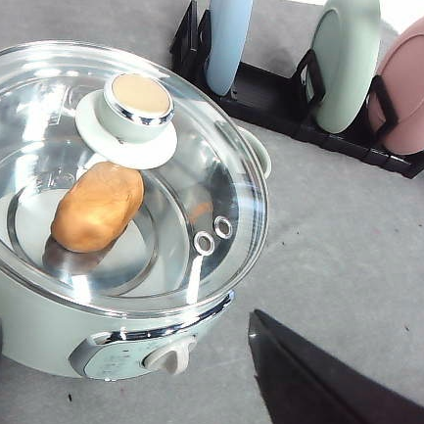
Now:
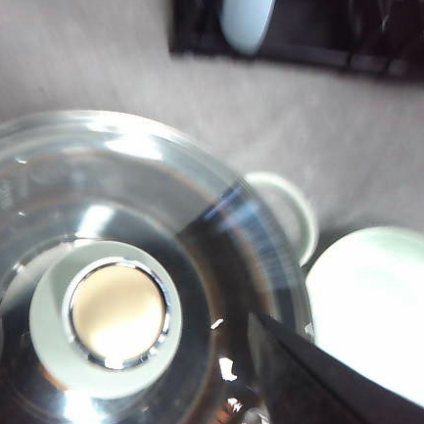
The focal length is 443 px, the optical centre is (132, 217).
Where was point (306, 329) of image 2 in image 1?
[266, 201]
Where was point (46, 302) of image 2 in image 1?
[89, 103]
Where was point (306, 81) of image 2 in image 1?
[267, 137]
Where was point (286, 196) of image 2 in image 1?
[252, 143]
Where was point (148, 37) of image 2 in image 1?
hidden
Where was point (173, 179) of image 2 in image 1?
hidden
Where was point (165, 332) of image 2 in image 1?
[172, 115]
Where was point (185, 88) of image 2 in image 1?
hidden
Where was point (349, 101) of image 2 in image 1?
[299, 155]
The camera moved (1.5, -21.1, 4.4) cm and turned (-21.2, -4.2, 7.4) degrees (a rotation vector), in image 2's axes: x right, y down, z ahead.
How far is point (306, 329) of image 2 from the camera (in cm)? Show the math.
Match in image 1: (266, 201)
Lens distortion: small
Corrected for the turn = (266, 201) rotated by (21.2, 4.2, -7.4) degrees = (303, 1)
Shift in y = 1 - 329 = -328 px
Pixels from centre = 1 - 217 = -216 px
Depth = (focal length * move down - pixels from centre * move ahead) / shift = (443 * (-21.1) - (-216) * 4.4) / (-328) = (-9347.3 - (-950.4)) / (-328) = -8396.9 / (-328) = 25.6 cm
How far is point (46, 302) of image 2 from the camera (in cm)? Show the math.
Match in image 1: (89, 103)
Lens distortion: small
Corrected for the turn = (89, 103) rotated by (21.2, 4.2, -7.4) degrees = (88, -92)
Shift in y = -92 - 302 = -394 px
Pixels from centre = -92 - 217 = -309 px
Depth = (focal length * move down - pixels from centre * move ahead) / shift = (443 * (-21.1) - (-309) * 4.4) / (-394) = (-9347.3 - (-1359.6)) / (-394) = -7987.7 / (-394) = 20.3 cm
